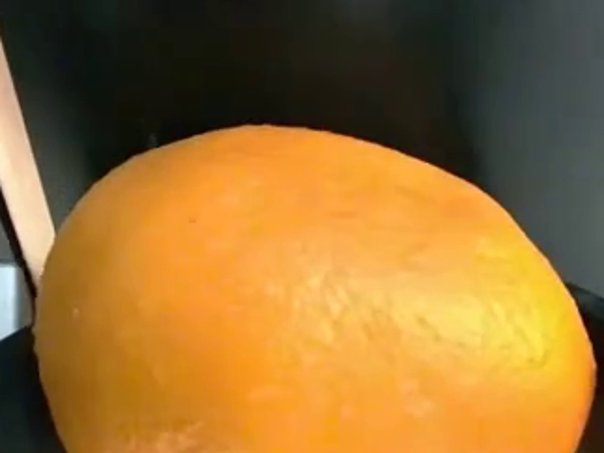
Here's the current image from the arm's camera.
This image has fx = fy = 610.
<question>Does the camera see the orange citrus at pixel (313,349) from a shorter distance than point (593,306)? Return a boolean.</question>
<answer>true</answer>
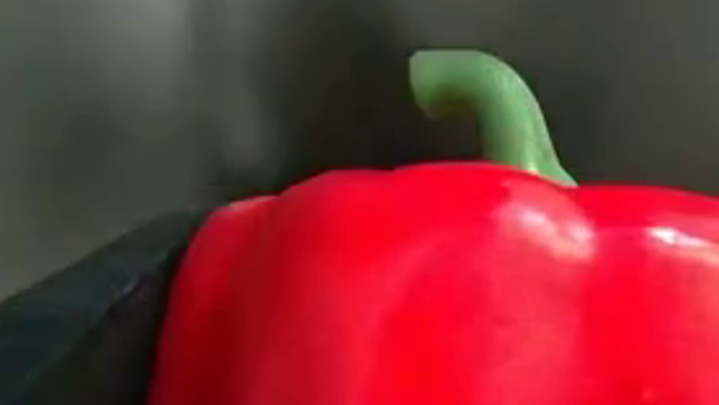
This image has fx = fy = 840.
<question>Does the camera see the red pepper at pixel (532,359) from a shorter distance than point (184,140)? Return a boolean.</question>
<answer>true</answer>
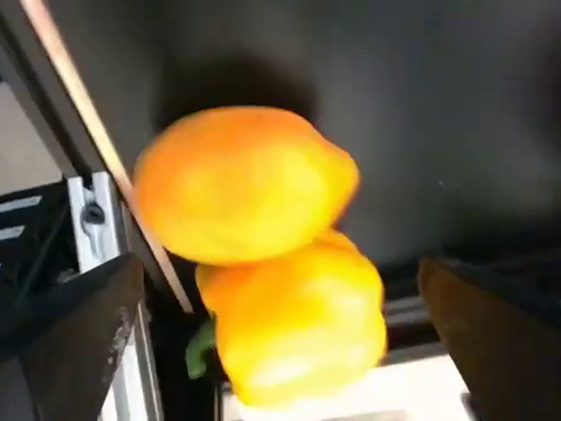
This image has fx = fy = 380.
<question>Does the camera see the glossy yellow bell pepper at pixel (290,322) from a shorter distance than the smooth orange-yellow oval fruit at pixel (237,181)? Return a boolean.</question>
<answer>false</answer>
